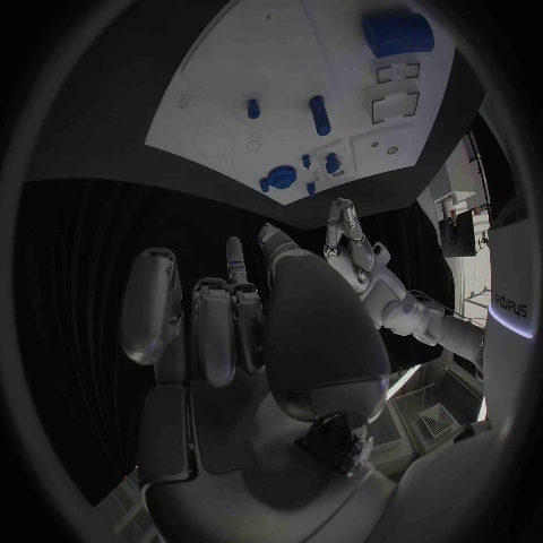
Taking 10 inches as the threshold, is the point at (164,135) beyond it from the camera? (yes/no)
No
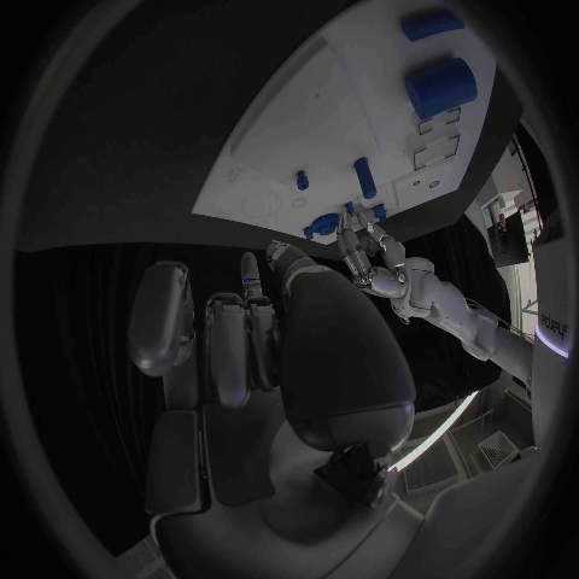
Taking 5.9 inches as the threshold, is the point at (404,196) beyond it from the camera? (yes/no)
Yes
